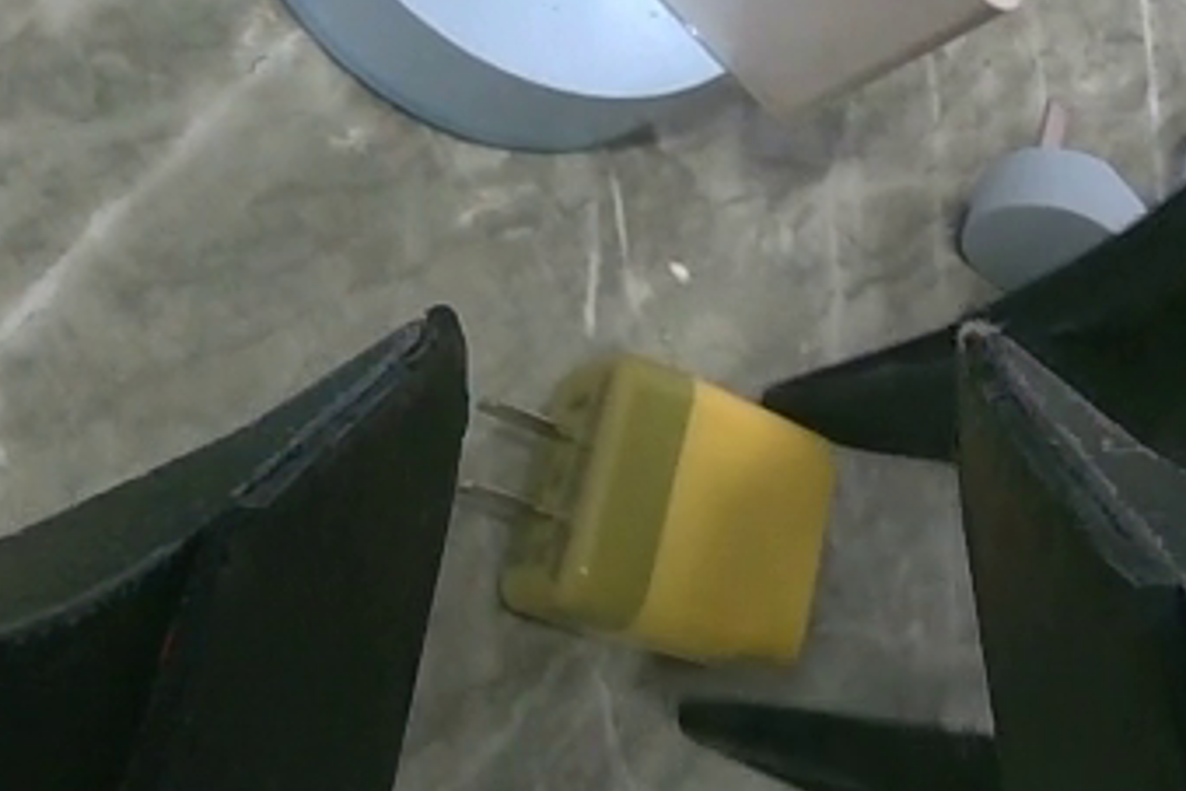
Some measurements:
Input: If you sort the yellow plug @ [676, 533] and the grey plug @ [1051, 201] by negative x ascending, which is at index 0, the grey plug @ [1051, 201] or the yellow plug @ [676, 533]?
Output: the grey plug
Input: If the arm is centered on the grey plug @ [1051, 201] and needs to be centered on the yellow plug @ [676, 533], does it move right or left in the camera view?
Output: left
